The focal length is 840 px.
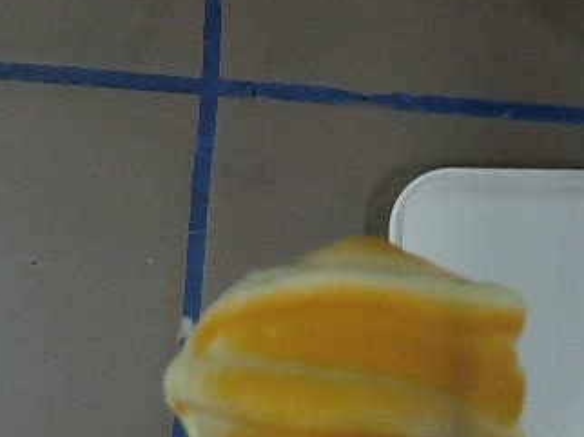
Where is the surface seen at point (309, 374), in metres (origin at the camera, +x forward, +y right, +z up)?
(0.131, 0.003, -0.024)

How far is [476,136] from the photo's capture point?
1.633 ft

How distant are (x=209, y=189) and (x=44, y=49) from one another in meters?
0.123

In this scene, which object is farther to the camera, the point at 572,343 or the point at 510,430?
the point at 572,343

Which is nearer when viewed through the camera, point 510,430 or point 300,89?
point 510,430

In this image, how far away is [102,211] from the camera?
18.93 inches

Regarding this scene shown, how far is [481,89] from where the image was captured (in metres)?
0.498

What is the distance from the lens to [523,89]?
0.500m

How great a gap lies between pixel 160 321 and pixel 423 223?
0.534 ft

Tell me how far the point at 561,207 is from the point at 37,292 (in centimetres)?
30.8

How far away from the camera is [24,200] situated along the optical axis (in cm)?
47.7

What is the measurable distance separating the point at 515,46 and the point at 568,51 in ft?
0.102

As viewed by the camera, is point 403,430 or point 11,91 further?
point 11,91

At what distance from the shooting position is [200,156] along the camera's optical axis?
19.09 inches

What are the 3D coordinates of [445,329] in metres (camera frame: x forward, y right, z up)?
(0.139, 0.025, -0.018)

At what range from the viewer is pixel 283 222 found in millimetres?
490

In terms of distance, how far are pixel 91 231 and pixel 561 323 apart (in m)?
0.279

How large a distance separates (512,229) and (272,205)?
140mm

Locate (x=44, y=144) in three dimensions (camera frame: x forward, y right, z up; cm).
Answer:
(47.7, -14.2, 4.3)

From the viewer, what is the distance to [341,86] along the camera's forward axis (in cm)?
49.1

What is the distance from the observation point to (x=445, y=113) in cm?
49.6
